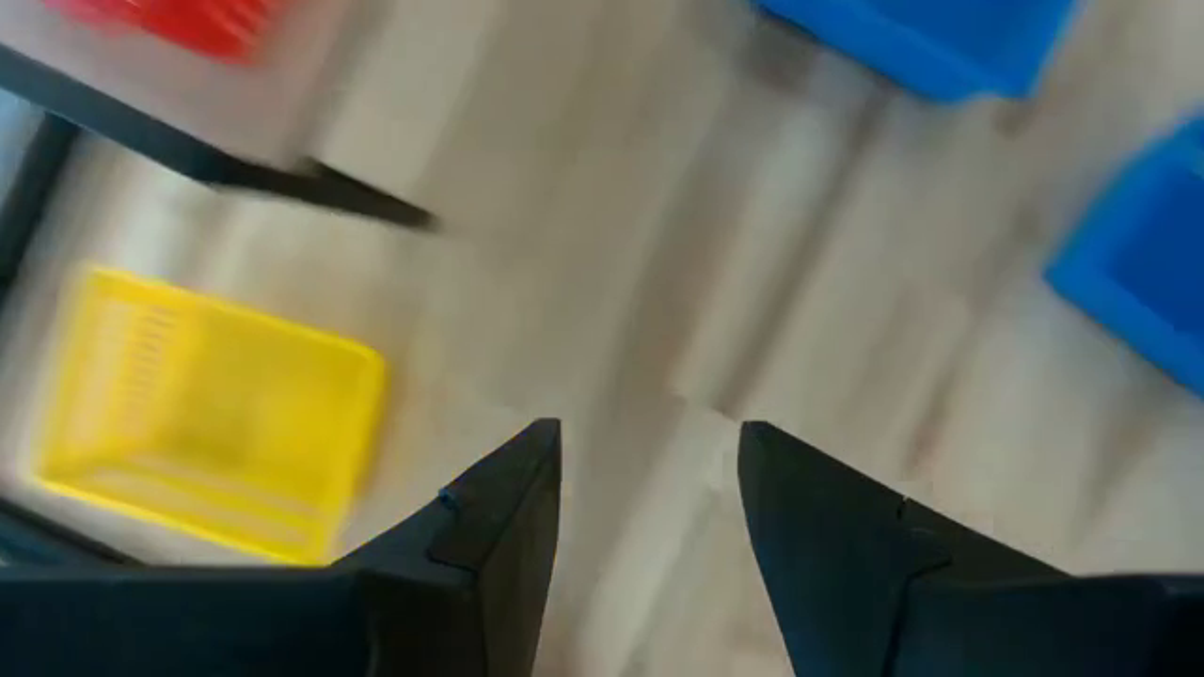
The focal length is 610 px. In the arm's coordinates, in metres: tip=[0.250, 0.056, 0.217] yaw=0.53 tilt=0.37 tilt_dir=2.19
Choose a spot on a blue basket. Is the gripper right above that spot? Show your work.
Blue basket: at (922, 38)
Spot straight below the gripper: (641, 384)
Offset right in the picture ≈ 0.134 m
Offset up in the picture ≈ 0.167 m
Picture right, in the arm's axes = (cos(yaw), sin(yaw)) = (cos(0.53), sin(0.53)) = (0.863, 0.506)
Picture up, in the arm's axes = (-sin(yaw), cos(yaw)) = (-0.506, 0.863)
Move = offset right × picture right + offset up × picture up = 0.134 × (0.863, 0.506) + 0.167 × (-0.506, 0.863) = (0.031, 0.212) m
New position = tip + move = (0.250, 0.056) + (0.031, 0.212) = (0.281, 0.268) m
Distance to move = √(0.031² + 0.212²) = 0.214 m
Lined up (within 0.02 m)? 0.214 ≥ 0.02, so no
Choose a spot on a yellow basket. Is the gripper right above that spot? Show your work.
Yellow basket: at (215, 405)
Spot straight below the gripper: (641, 384)
Offset right in the picture ≈ -0.246 m
Offset up in the picture ≈ -0.011 m
Picture right, in the arm's axes = (cos(yaw), sin(yaw)) = (cos(0.53), sin(0.53)) = (0.863, 0.506)
Picture up, in the arm's axes = (-sin(yaw), cos(yaw)) = (-0.506, 0.863)
Move = offset right × picture right + offset up × picture up = -0.246 × (0.863, 0.506) + (-0.011) × (-0.506, 0.863) = (-0.207, -0.134) m
New position = tip + move = (0.250, 0.056) + (-0.207, -0.134) = (0.043, -0.078) m
Distance to move = √((-0.207)² + (-0.134)²) = 0.247 m
Lined up (within 0.02 m)? 0.247 ≥ 0.02, so no
